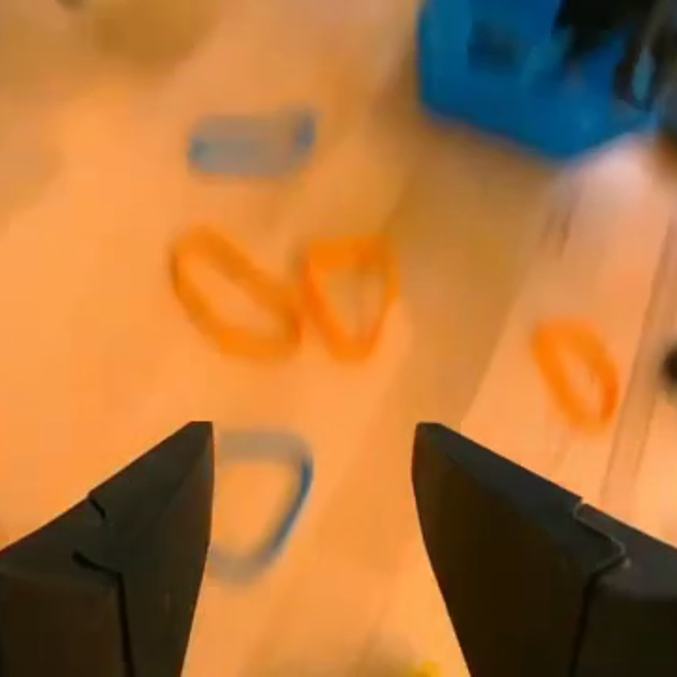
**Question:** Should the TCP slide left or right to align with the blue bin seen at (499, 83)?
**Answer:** right

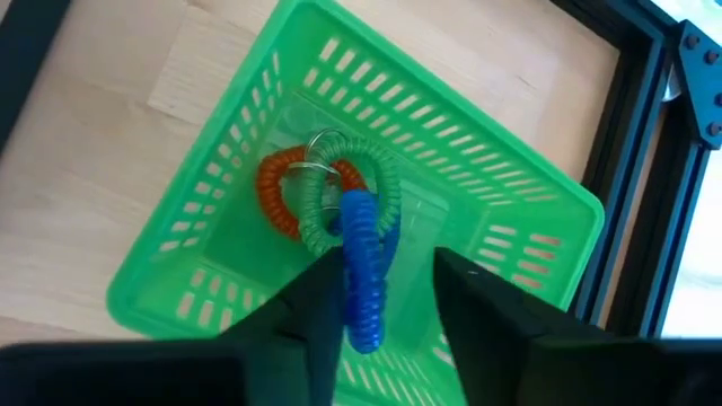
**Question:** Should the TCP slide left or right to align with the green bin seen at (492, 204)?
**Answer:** right

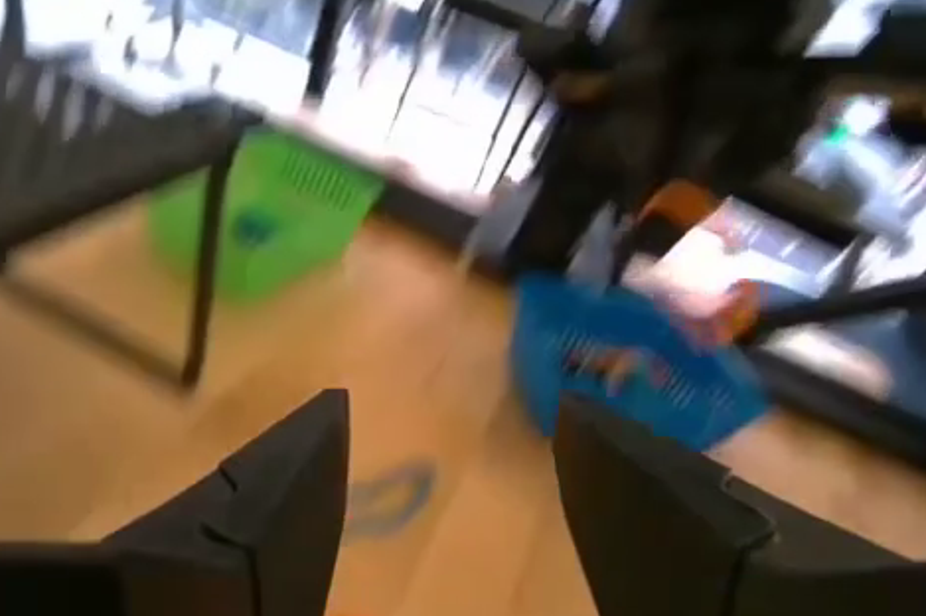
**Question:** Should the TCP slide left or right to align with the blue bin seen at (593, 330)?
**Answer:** right

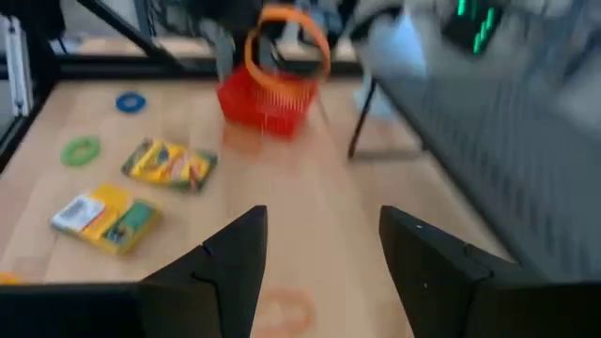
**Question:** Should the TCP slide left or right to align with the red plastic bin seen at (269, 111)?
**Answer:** left

